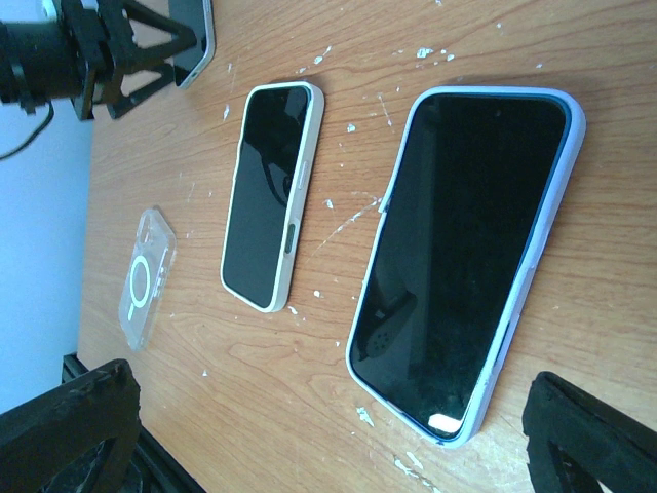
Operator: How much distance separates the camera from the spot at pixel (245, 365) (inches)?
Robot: 11.9 in
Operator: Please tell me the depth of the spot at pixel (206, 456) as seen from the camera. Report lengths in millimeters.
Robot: 336 mm
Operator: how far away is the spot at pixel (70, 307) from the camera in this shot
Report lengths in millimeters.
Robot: 700 mm
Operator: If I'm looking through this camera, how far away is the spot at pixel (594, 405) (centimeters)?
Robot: 7.4 cm
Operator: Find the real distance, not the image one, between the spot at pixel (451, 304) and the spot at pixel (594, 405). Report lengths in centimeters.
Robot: 9.8 cm
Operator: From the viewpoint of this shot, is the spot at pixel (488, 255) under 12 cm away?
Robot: no
